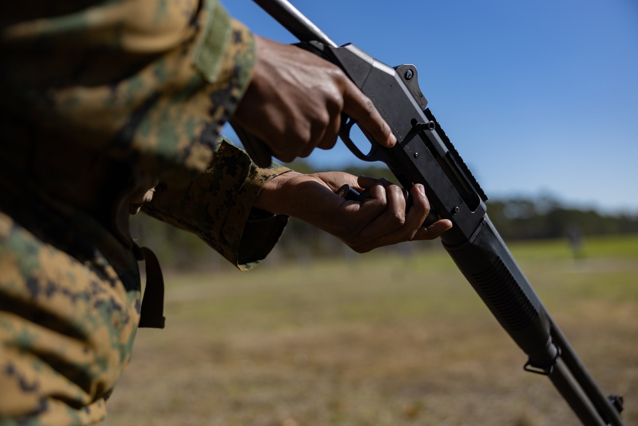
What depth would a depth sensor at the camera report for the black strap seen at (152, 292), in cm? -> 79.4
